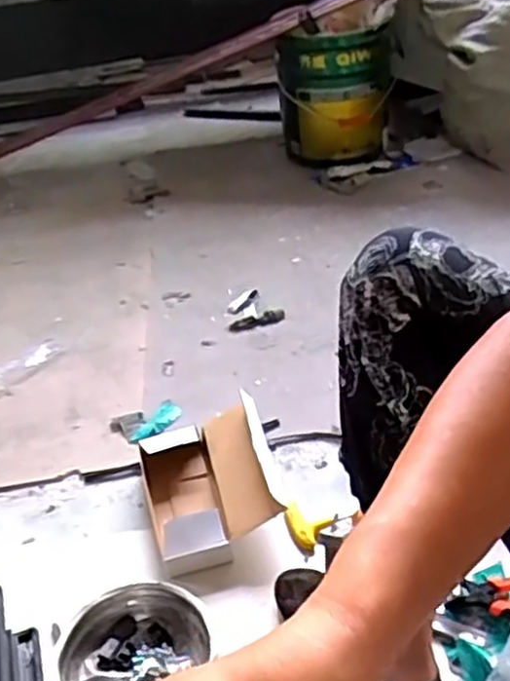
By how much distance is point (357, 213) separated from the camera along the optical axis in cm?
172.2

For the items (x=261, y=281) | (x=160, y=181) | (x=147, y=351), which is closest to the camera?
(x=147, y=351)

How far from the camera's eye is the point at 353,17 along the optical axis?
1.706m

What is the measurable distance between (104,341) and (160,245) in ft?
1.198

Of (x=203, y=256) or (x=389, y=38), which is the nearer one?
(x=203, y=256)

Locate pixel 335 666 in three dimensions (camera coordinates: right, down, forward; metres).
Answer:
(0.029, 0.118, 0.259)

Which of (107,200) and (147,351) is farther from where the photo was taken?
(107,200)

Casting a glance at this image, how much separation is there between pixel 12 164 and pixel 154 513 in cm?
146.6

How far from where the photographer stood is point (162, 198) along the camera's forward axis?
1843mm

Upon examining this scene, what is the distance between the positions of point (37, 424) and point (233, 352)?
373mm

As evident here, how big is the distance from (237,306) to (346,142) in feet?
2.221

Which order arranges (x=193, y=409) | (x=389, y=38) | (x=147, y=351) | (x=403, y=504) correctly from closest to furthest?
(x=403, y=504)
(x=193, y=409)
(x=147, y=351)
(x=389, y=38)

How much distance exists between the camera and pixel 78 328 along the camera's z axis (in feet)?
4.815

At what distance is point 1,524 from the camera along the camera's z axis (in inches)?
42.38

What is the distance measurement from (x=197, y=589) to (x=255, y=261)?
82.6cm

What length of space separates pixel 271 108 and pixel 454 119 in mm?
718

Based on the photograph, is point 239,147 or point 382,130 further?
point 239,147

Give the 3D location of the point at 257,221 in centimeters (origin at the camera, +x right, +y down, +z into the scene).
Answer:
(0.5, -27.7, 173.4)

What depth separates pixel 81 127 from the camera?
88.02 inches

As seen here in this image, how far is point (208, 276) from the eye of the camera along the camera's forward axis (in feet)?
5.156

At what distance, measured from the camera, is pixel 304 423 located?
117.4cm

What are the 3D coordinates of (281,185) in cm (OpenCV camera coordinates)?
(6.8, -39.8, 191.2)

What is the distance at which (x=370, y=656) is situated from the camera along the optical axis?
0.264m
